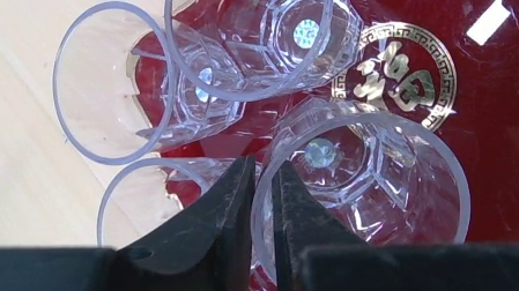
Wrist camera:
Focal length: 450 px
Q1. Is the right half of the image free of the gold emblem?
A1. No

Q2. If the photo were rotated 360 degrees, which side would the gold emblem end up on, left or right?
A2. Right

